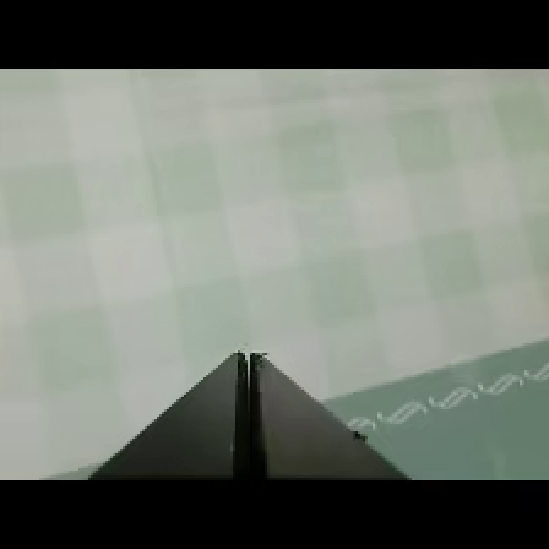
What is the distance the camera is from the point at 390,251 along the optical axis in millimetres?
371

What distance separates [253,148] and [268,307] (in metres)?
0.10

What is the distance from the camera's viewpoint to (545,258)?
397 millimetres

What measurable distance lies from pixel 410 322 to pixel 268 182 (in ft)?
0.41

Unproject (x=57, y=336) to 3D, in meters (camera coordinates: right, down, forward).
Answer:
(-0.107, 0.029, 0.319)

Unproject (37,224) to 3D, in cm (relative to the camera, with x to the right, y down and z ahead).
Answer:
(-12.0, -3.3, 32.3)

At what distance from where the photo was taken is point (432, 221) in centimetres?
38.1

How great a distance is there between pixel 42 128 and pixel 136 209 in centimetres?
6.8

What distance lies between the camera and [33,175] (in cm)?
32.6

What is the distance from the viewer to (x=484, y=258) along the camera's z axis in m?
0.39

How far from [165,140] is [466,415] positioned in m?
0.25

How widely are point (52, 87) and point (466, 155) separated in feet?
0.86

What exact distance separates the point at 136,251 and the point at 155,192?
0.04 metres

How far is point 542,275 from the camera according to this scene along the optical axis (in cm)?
39.5

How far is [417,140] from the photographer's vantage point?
15.15 inches

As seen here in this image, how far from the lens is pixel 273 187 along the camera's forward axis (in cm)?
35.8

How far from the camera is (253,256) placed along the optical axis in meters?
0.35

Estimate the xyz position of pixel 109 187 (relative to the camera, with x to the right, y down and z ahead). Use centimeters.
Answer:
(-8.3, -5.5, 33.5)
